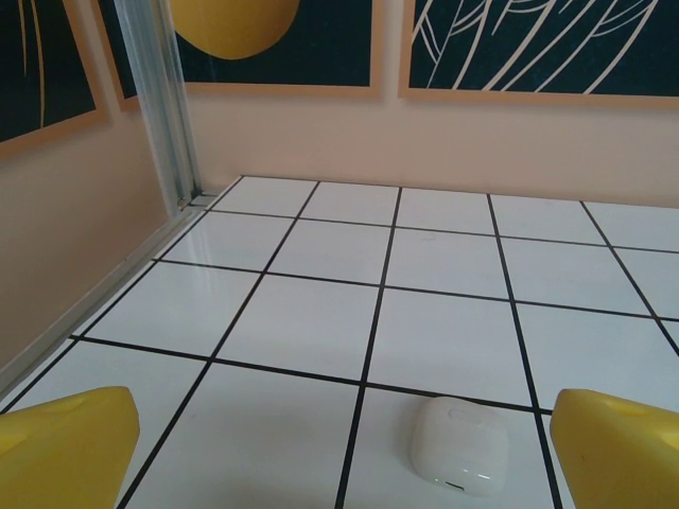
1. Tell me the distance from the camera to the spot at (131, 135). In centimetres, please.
About 45.4 cm.
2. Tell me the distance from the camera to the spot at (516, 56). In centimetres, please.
About 41.1 cm.
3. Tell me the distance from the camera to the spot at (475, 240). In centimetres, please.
About 39.5 cm.
